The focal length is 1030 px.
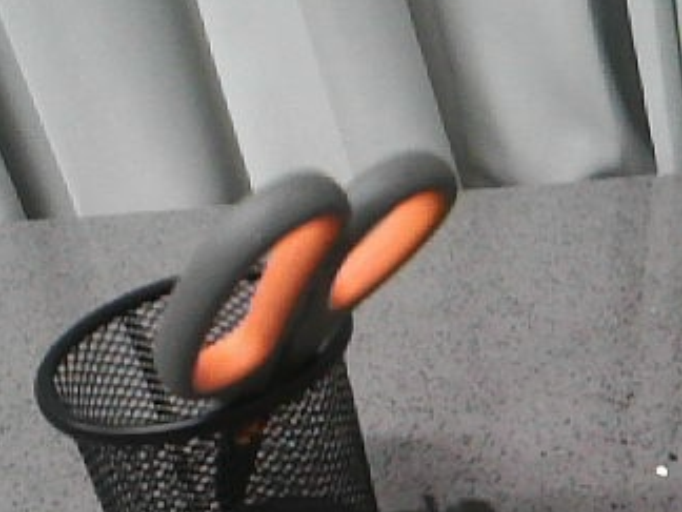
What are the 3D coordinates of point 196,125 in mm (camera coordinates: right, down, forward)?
(-88, -80, 654)

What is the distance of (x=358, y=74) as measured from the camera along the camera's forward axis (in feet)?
1.930

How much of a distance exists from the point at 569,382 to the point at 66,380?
0.198m

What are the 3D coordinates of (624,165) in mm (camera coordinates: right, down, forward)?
(171, -55, 613)

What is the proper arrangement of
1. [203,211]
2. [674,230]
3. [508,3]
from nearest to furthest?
[674,230] < [508,3] < [203,211]

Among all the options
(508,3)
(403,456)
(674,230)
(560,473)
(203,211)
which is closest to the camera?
(560,473)

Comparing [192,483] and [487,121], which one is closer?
[192,483]

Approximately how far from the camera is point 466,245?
1.737 ft

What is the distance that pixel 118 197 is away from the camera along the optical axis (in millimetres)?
676

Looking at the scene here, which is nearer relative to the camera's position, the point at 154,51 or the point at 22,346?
the point at 22,346

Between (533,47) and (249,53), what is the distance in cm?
16.4

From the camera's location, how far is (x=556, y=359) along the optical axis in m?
0.423

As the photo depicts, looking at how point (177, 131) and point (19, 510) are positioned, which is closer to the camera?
point (19, 510)

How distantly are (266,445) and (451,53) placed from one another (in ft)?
1.287

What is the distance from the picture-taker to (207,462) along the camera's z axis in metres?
0.263

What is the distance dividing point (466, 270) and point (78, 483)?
0.207 meters

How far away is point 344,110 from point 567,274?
0.598ft

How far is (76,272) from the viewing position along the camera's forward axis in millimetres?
588

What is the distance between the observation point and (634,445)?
362mm

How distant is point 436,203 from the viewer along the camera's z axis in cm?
24.8

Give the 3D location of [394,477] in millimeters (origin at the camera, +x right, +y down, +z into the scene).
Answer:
(20, 81, 374)

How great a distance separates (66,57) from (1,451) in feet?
0.906

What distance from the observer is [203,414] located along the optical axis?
10.15 inches
